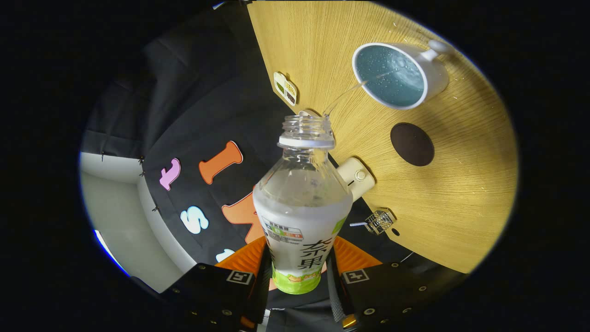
**Question:** How do the point at (397, 94) and the point at (371, 148) compare, which is closer to the camera?
**Answer:** The point at (397, 94)

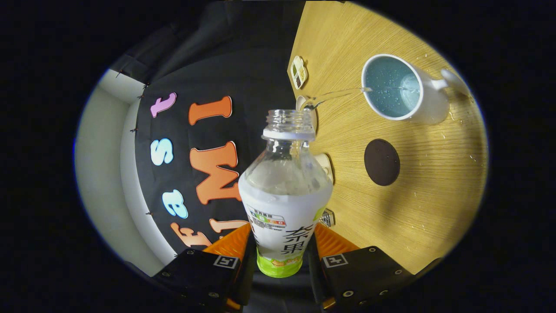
**Question:** How do the point at (206, 164) and the point at (332, 60) compare, which is closer to the camera?
**Answer:** The point at (332, 60)

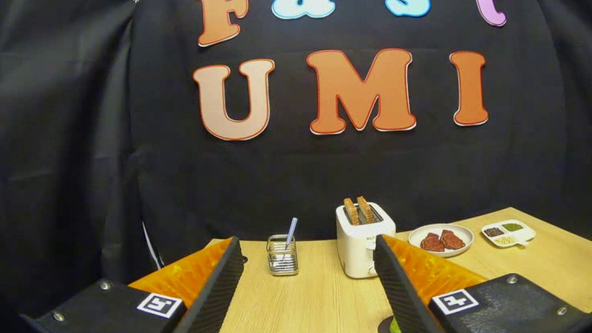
**Question:** How do the point at (253, 48) and the point at (283, 324) compare, which is closer to the camera?
**Answer:** The point at (283, 324)

